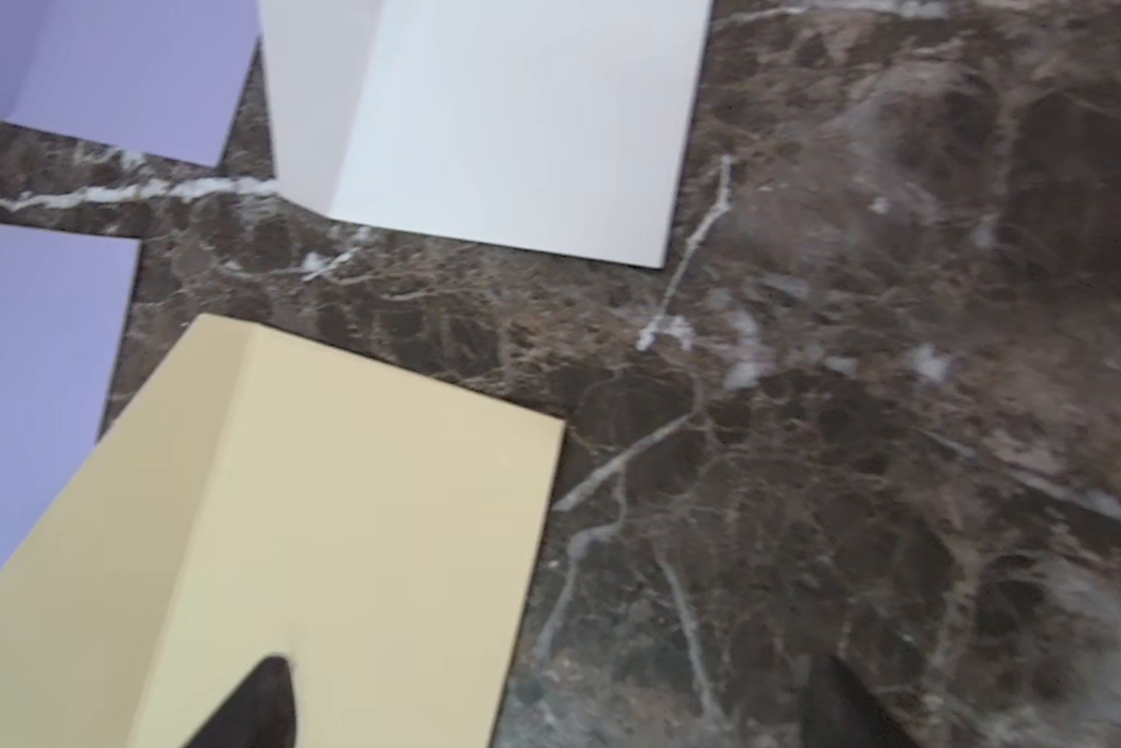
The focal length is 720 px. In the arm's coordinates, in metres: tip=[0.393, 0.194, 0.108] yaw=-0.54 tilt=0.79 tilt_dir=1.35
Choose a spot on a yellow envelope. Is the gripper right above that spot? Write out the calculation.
Yellow envelope: pixel (303, 508)
Where the gripper would land: (654, 611)
Gap right in the picture ≈ -0.105 m
Gap up in the picture ≈ 0.022 m
Picture right, in the arm's axes = (cos(yaw), sin(yaw)) = (cos(-0.54), sin(-0.54)) = (0.858, -0.514)
Picture up, in the arm's axes = (-sin(yaw), cos(yaw)) = (0.514, 0.858)
Move = gap right × picture right + gap up × picture up = -0.105 × (0.858, -0.514) + 0.022 × (0.514, 0.858) = (-0.079, 0.073) m
Target = tip + move = (0.393, 0.194) + (-0.079, 0.073) = (0.314, 0.267) m
Length of the move = √((-0.079)² + 0.073²) = 0.108 m
Lined up (within 0.02 m)? 0.108 ≥ 0.02, so no
